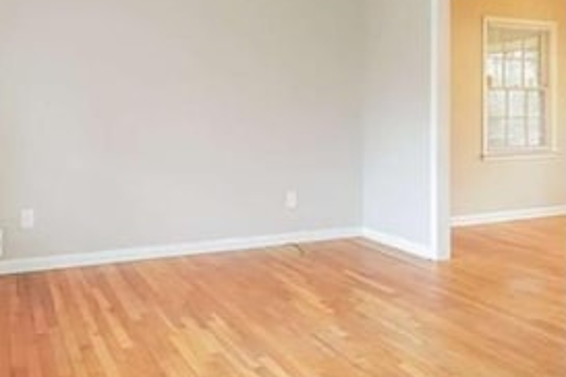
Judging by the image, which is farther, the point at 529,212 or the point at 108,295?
the point at 529,212

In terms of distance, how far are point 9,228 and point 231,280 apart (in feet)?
5.33

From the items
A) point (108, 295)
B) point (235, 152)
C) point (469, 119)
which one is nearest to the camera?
point (108, 295)

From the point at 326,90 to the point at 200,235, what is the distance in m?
1.66

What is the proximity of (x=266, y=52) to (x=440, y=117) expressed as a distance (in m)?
1.56

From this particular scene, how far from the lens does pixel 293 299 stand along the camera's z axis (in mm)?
3859

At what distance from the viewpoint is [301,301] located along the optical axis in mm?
3815

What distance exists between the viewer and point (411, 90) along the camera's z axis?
492 cm

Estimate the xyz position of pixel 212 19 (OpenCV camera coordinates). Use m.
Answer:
(-0.56, -1.37, 4.96)

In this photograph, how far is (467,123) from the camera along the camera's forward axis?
617 centimetres

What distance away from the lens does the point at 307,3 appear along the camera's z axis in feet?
17.4

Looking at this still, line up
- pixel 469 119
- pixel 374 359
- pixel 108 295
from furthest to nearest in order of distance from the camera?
pixel 469 119 → pixel 108 295 → pixel 374 359

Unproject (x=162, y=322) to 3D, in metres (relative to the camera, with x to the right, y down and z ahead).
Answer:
(-0.64, 0.70, 3.49)

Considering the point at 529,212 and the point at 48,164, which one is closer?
the point at 48,164

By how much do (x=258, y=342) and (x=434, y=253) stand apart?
2.08 meters

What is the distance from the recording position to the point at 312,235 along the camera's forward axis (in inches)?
218

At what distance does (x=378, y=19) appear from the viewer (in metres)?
5.31

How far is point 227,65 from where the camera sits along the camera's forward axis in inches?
199

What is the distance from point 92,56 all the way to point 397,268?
107 inches

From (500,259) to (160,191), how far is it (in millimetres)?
2669

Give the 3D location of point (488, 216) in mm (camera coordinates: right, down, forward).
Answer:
(2100, 270, 6314)

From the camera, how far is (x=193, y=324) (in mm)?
3444

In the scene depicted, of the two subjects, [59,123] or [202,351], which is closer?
[202,351]
